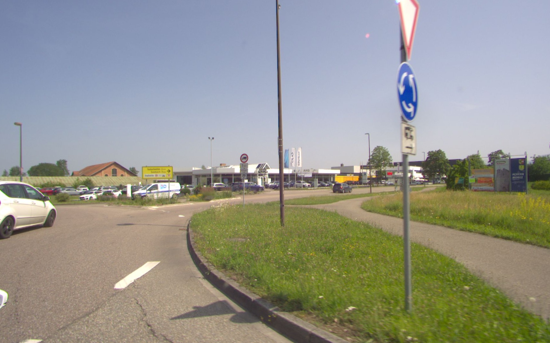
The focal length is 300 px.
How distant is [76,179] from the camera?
75.7 metres

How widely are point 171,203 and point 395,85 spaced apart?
2300 cm

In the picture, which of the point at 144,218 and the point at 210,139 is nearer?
the point at 144,218

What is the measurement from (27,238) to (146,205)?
537 inches

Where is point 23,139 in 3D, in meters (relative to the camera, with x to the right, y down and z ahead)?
(-26.22, -3.21, 30.69)

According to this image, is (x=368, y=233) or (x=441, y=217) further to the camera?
(x=441, y=217)

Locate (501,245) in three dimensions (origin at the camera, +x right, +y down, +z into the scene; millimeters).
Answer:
(5551, 1740, 7352)

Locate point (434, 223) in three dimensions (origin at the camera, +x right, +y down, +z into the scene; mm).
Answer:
(5883, 1876, 11048)

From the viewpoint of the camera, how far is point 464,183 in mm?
41837

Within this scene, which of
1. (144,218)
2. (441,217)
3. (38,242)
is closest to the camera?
(38,242)

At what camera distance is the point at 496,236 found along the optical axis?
8302 mm

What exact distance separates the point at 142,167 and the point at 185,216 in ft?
37.4

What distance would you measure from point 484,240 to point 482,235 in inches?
37.7

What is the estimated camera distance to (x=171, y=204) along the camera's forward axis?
74.9ft

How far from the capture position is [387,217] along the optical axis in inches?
531

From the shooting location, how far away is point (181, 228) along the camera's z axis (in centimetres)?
1048

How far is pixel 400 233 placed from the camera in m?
9.11

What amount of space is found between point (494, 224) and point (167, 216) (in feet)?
43.9

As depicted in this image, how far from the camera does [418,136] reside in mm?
3195

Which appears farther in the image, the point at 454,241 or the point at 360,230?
the point at 360,230

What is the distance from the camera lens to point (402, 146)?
3.07 metres

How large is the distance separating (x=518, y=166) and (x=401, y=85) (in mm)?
40061

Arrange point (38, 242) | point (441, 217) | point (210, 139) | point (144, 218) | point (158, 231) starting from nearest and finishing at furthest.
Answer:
point (38, 242) < point (158, 231) < point (441, 217) < point (144, 218) < point (210, 139)
